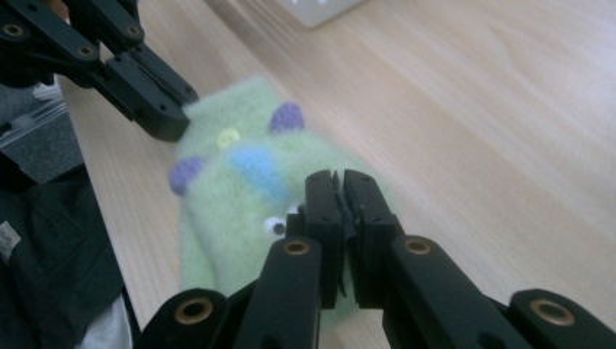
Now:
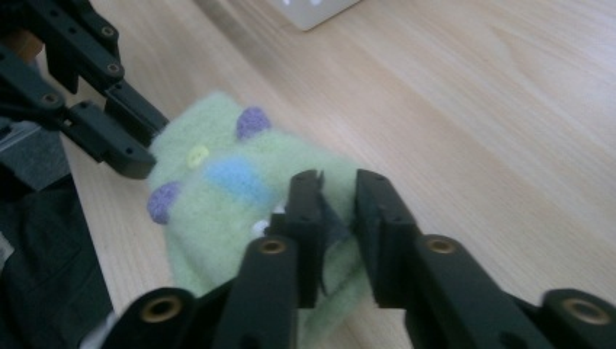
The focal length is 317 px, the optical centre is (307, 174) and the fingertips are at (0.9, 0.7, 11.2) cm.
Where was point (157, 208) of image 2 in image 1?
[178, 180]
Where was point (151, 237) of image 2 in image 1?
[163, 221]
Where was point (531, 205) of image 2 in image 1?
[526, 193]
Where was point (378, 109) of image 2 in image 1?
[381, 103]
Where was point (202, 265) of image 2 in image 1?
[209, 246]
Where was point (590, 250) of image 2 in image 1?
[581, 235]
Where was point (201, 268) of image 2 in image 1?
[208, 248]
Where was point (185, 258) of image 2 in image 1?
[194, 234]
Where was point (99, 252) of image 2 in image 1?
[112, 236]
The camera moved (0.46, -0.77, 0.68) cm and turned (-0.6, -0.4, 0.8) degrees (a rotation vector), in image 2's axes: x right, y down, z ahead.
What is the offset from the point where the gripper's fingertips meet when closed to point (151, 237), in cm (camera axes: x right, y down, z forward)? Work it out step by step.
Same point in image 1: (163, 221)
Lens distortion: small
Corrected for the turn = (163, 221) rotated by (0.6, 0.4, -0.8) degrees = (167, 219)
Disparity in y = 219 - 237 = -18 px
Pixels from centre = 219 - 174 = 45 px
Depth = (focal length × move down - pixels from centre × move ahead) / disparity = (317 × (-0.77) - 45 × 0.68) / (-18) = (-244.09 - 30.6) / (-18) = -274.69 / (-18) = 15.3 cm
Right of the camera = (x - centre x) × depth / focal length = (151 - 307) × 15.3 / 317 = -7.5 cm
Down from the camera = (y - centre y) × depth / focal length = (237 - 174) × 15.3 / 317 = 3.0 cm
Offset = (right, down, depth) - fingertips = (-7.5, 3.0, 15.3) - (0.9, 0.7, 11.2) = (-8.4, 2.3, 4.1) cm
Is that point where the fingertips would close? no
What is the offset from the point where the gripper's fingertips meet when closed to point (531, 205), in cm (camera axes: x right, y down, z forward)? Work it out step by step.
Same point in image 1: (526, 193)
Lens distortion: small
Corrected for the turn = (526, 193) rotated by (0.6, 0.4, -0.8) degrees = (529, 187)
Disparity in y = 187 - 205 = -18 px
Pixels from centre = 187 - 174 = 13 px
Depth = (focal length × move down - pixels from centre × move ahead) / disparity = (317 × (-0.77) - 13 × 0.68) / (-18) = (-244.09 - 8.84) / (-18) = -252.93 / (-18) = 14.1 cm
Right of the camera = (x - centre x) × depth / focal length = (531 - 307) × 14.1 / 317 = 10.0 cm
Down from the camera = (y - centre y) × depth / focal length = (205 - 174) × 14.1 / 317 = 1.4 cm
Offset = (right, down, depth) - fingertips = (10.0, 1.4, 14.1) - (0.9, 0.7, 11.2) = (9.1, 0.7, 2.9) cm
Is that point where the fingertips would close? no
